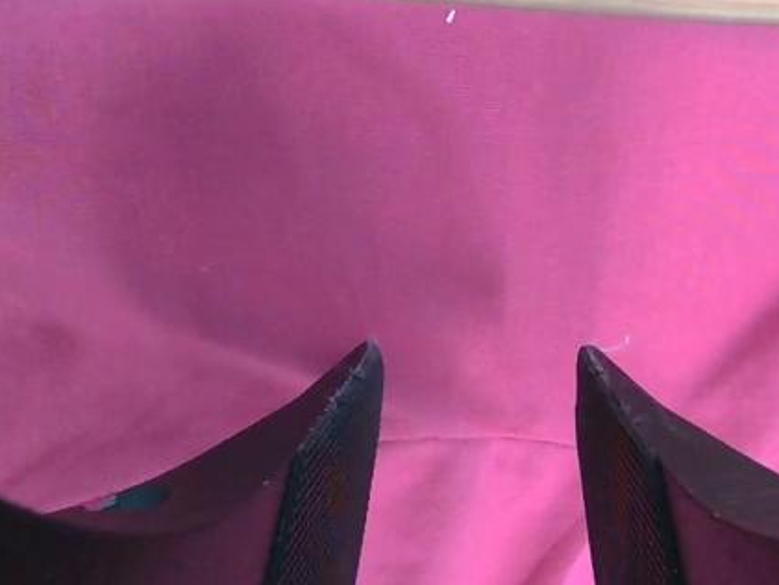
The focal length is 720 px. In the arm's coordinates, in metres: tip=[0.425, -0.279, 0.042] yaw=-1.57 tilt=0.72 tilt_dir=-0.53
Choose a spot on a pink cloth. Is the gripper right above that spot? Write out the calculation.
Pink cloth: at (156, 202)
Going straight down, the gripper lands at: (438, 332)
Gap right in the picture ≈ -0.058 m
Gap up in the picture ≈ 0.034 m
Picture right, in the arm's axes = (cos(yaw), sin(yaw)) = (cos(-1.57), sin(-1.57)) = (0.001, -1.000)
Picture up, in the arm's axes = (-sin(yaw), cos(yaw)) = (1.000, 0.001)
Move = gap right × picture right + gap up × picture up = -0.058 × (0.001, -1.000) + 0.034 × (1.000, 0.001) = (0.034, 0.058) m
Goal = tip + move = (0.425, -0.279) + (0.034, 0.058) = (0.459, -0.221) m
Distance to move = √(0.034² + 0.058²) = 0.067 m
Lined up (within 0.02 m)? 0.067 ≥ 0.02, so no
